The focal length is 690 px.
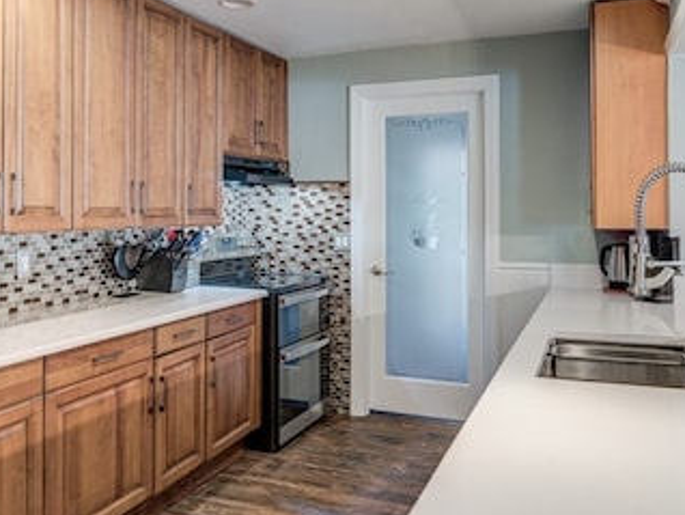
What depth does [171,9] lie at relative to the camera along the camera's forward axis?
127 inches

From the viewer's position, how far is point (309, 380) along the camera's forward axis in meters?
4.22

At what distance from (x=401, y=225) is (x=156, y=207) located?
1781 millimetres

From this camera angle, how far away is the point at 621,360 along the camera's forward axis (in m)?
2.27

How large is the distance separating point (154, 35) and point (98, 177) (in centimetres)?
80

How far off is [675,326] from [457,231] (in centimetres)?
191

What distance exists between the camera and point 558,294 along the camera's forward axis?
3655 millimetres

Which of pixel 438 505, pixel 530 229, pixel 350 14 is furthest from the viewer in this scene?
pixel 530 229

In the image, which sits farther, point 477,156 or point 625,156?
point 477,156

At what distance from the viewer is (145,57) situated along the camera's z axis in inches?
121

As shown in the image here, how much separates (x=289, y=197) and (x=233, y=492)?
2018mm

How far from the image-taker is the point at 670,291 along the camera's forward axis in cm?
335

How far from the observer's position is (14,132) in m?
2.35

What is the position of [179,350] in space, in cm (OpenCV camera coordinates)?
(-73, 41, 308)

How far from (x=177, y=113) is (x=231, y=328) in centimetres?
112

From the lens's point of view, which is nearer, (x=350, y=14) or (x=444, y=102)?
(x=350, y=14)

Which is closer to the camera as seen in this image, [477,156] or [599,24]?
[599,24]

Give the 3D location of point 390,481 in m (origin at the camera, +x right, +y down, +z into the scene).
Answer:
(0.23, 1.08, 3.49)

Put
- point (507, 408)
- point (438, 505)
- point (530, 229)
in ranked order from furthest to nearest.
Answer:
point (530, 229) > point (507, 408) > point (438, 505)

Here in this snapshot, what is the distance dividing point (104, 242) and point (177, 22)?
1151 millimetres

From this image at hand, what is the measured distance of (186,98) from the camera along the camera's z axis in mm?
3403

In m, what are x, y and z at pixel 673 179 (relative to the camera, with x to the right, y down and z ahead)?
(1.59, -0.39, 3.42)

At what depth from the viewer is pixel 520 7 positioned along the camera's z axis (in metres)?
3.41
